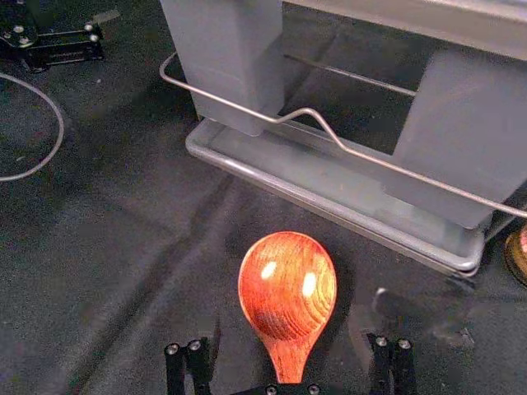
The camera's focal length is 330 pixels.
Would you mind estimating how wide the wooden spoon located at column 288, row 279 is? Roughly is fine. about 2 in
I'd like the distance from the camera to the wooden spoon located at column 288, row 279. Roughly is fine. about 8 in
